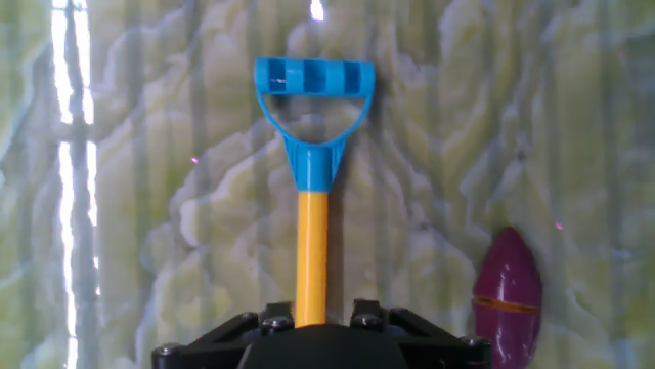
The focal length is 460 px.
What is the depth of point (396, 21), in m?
0.314
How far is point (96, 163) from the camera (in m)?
0.314
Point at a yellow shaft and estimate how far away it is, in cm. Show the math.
Position in the image: (312, 200)
Edge pixels: (296, 259), (325, 259)
Size in the image = 325 - 296 = 29 px
Physical size: about 1.8 cm
Distance from the camera = focal length * physical size / size in the image = 460 * 1.8 / 29 = 28.6 cm
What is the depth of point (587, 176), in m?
0.312
